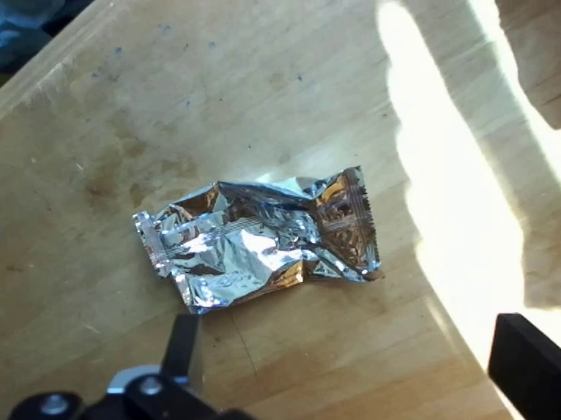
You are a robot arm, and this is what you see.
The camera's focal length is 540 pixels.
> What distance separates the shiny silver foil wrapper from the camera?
Approximately 379 millimeters
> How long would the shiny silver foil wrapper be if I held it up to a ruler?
Approximately 155 millimeters
